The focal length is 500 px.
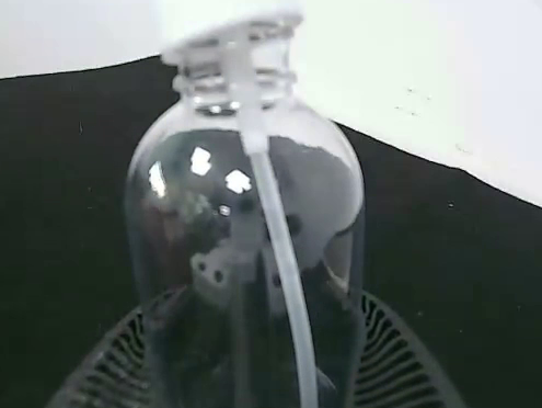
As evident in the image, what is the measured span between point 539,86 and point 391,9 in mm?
110

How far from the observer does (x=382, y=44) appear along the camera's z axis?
0.354 m

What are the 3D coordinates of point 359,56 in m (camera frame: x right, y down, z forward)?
(0.066, -0.109, 0.368)

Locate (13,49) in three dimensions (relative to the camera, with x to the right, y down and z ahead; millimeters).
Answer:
(-344, -206, 679)

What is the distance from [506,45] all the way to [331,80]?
128 mm

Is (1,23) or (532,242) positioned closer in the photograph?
(532,242)

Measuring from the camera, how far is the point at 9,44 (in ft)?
2.232

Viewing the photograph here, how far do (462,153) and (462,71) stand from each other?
0.174 ft

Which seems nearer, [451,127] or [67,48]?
[451,127]

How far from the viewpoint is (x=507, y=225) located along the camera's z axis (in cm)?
25.5

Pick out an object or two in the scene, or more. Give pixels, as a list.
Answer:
- clear wall (251, 281)

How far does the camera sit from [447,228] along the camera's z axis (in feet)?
0.797

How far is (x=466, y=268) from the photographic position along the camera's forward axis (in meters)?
0.219

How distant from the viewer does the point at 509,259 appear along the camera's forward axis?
22.9 cm

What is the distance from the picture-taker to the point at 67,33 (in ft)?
1.933

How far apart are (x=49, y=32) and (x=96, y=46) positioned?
0.300 ft

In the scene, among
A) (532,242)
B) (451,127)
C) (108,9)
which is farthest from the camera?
(108,9)

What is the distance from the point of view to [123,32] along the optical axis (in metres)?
0.527
